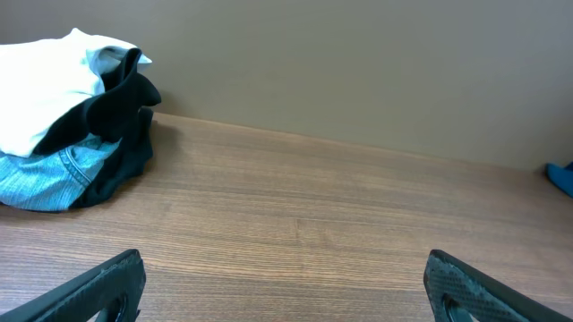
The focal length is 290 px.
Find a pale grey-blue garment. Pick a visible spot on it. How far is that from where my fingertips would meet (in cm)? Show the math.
Where the fingertips would meet: pixel (284, 264), depth ≈ 9.5 cm
Pale grey-blue garment: pixel (45, 182), depth ≈ 29.7 cm
Ahead = object depth - fingertip depth = 29.7 - 9.5 = 20.2 cm
Right of the fingertips ≈ -24.9 cm
Down from the fingertips ≈ -1.3 cm
Distance = √(ahead² + right² + down²) = √(20.2² + (-24.9)² + (-1.3)²) = 32.1 cm
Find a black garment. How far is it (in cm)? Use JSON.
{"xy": [100, 116], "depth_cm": 35.8}
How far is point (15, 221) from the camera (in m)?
0.296
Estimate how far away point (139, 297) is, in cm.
9.3
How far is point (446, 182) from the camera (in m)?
0.588
